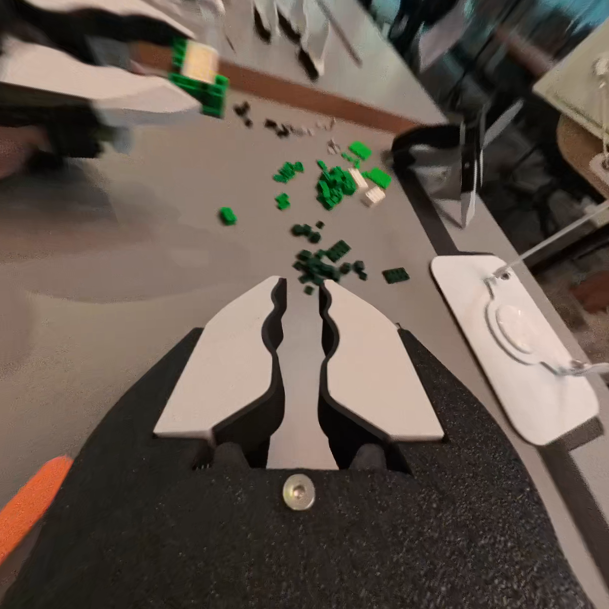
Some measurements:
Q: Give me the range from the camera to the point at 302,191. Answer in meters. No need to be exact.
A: About 0.33 m
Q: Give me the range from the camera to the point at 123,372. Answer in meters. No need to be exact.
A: About 0.18 m
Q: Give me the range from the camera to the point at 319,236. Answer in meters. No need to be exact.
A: About 0.29 m
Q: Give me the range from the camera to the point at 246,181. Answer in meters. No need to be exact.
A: About 0.30 m
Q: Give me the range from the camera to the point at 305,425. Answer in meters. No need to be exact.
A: About 0.20 m
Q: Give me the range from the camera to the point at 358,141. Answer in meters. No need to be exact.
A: About 0.43 m
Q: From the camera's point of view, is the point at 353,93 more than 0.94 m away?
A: No
